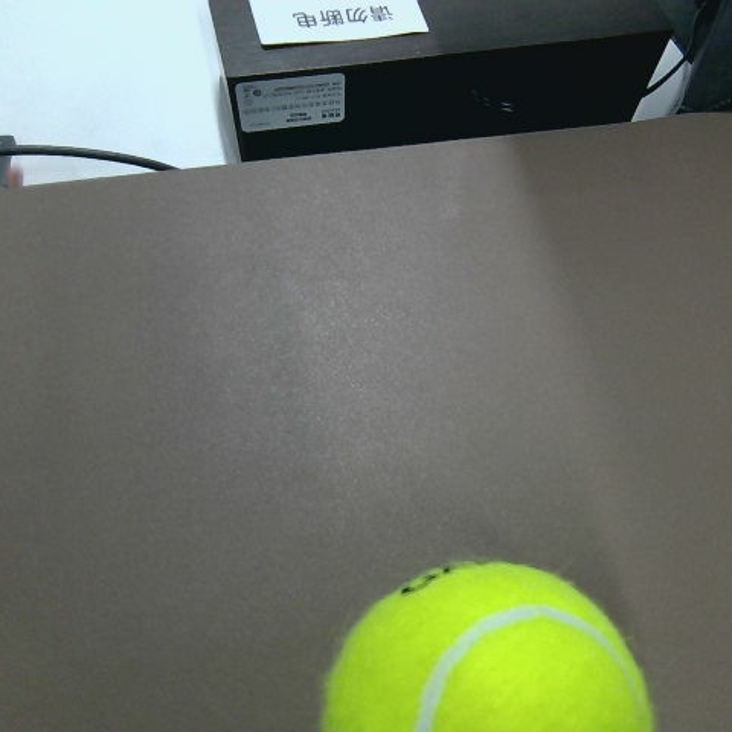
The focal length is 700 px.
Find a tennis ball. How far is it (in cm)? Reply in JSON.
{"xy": [496, 647], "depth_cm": 12.7}
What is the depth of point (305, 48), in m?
0.327
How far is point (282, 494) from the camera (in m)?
0.200
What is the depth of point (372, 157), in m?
0.257
